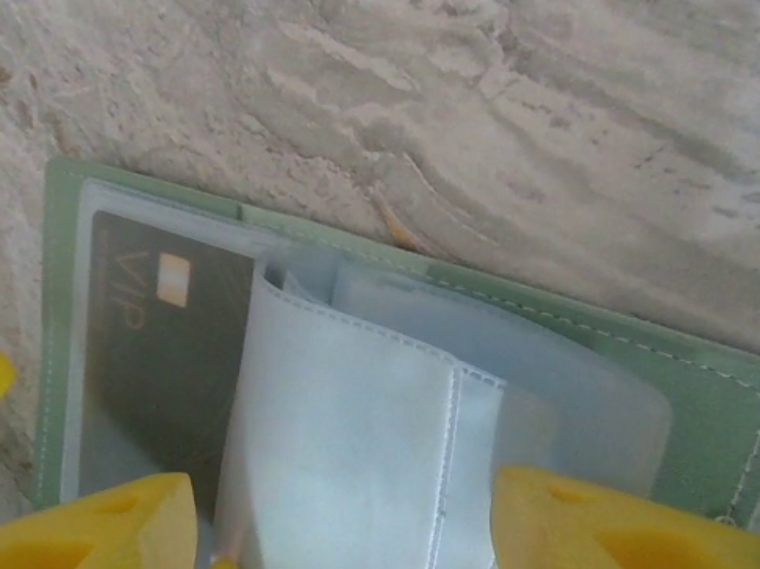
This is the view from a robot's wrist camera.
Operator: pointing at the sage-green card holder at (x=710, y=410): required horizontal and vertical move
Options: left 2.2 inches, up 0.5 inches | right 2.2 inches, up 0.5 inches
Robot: right 2.2 inches, up 0.5 inches
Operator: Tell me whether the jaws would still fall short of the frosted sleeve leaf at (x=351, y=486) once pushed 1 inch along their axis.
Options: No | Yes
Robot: No
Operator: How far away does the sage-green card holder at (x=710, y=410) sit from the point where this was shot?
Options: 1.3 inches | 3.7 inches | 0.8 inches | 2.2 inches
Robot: 3.7 inches
